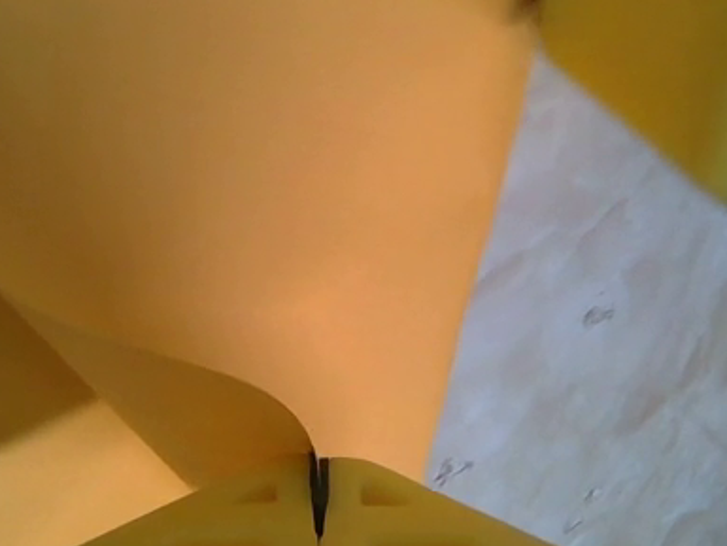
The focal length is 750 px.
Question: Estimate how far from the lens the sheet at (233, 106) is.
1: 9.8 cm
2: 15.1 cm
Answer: 1

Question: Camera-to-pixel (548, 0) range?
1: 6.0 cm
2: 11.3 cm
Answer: 2

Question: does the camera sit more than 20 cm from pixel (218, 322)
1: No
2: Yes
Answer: 1

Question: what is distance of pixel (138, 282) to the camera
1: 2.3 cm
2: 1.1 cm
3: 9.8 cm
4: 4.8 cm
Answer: 3

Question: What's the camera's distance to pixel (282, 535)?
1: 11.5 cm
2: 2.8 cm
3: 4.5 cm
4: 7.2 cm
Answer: 4

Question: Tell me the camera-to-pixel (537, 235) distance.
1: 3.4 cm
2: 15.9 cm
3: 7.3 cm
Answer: 2

